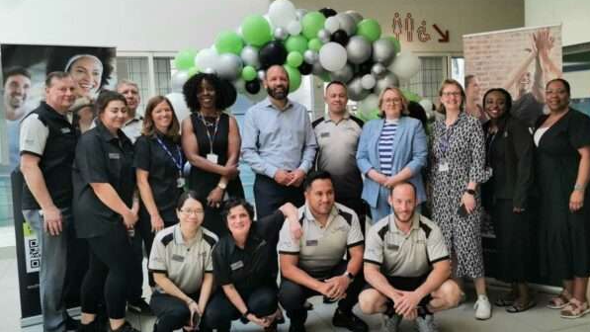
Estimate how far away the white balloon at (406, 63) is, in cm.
424.6
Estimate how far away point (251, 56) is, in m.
4.062
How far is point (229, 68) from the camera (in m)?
3.977
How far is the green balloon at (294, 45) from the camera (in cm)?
410.5
